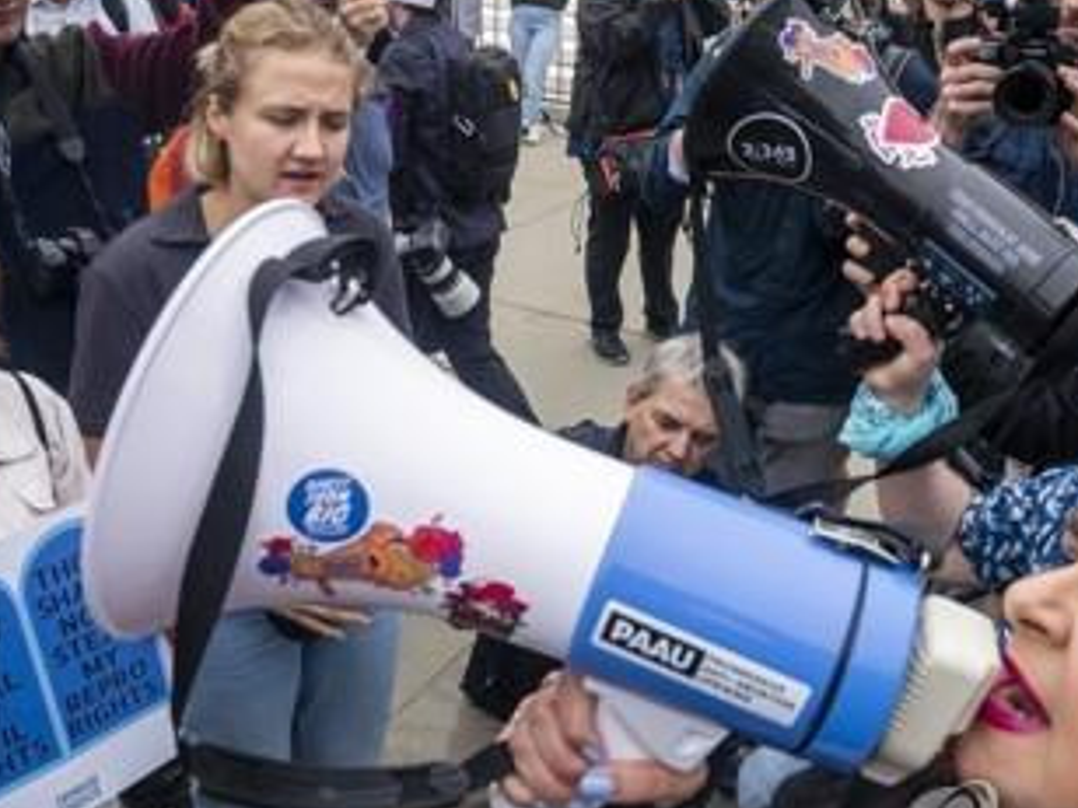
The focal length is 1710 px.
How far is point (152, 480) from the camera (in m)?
0.768
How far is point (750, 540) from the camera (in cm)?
77.8
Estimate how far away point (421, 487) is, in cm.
79.9
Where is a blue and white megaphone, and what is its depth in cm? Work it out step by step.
Position in the image: (491, 533)
Opposite edges: (127, 393), (967, 715)
Span in the image = √((967 - 127)² + (715 - 393)²) = 900 px
True span ≈ 41.2 cm
Distance = focal length × true span / span in the image = 1710 × 41.2 / 900 = 78.3 cm
